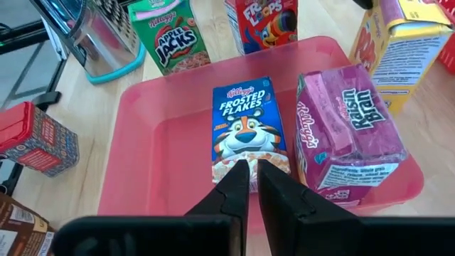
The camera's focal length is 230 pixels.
> displacement to the yellow box located at (405, 31), fingertip origin, gripper axes
right 4.4 inches; up 2.5 inches; forward 3.0 inches
> What's the left-right separation from the fingertips to the pink Raisin Bran box located at (351, 151)?
right 2.2 inches
> gap between jaw tips and the blue cereal box located at (249, 137)?
4.7 inches
